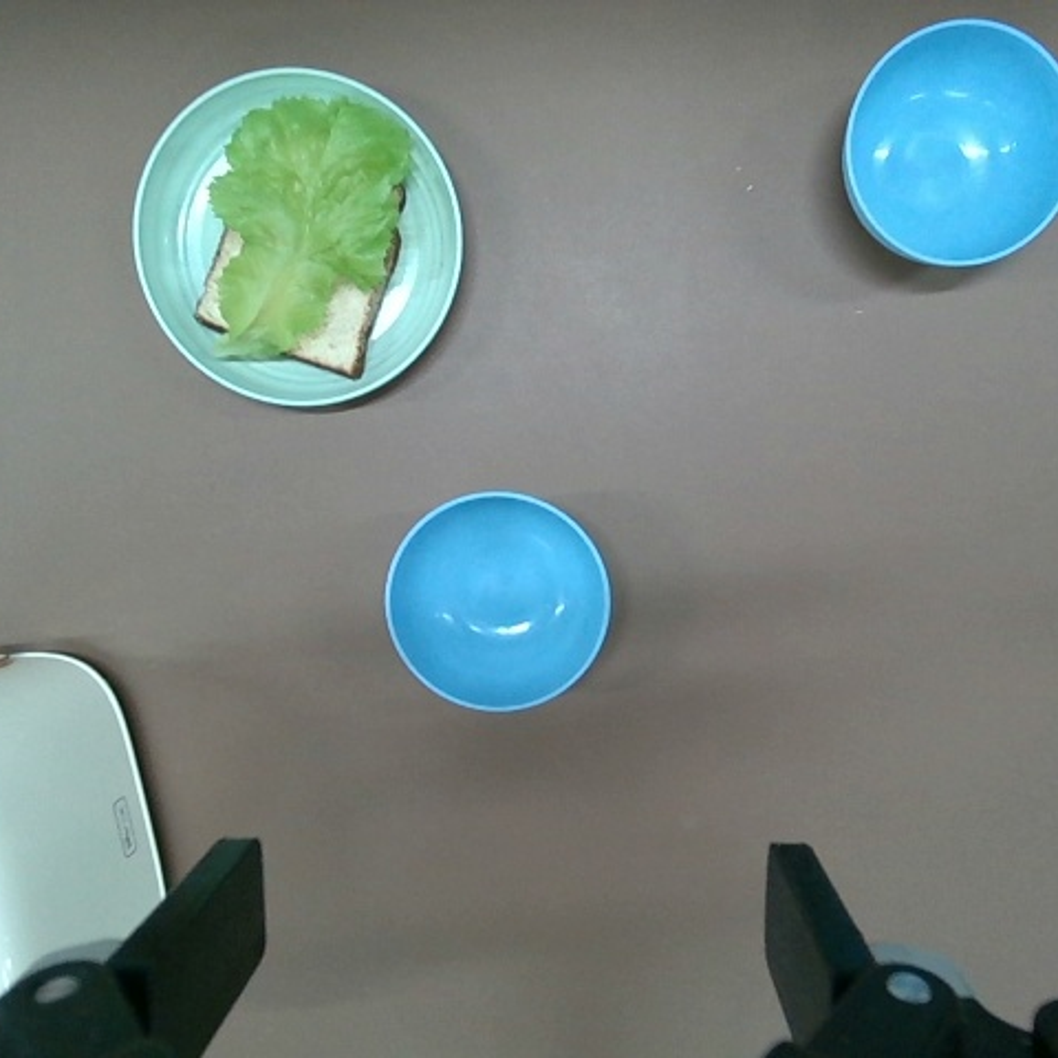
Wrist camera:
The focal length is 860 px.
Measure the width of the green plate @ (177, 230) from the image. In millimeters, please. Just about 200 millimeters.
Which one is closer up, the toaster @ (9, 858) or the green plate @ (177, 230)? I'd say the toaster.
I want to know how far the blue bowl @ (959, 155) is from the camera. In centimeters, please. It's 52.4 centimeters away.
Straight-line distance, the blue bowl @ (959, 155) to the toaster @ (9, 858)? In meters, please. 0.672 meters or so.
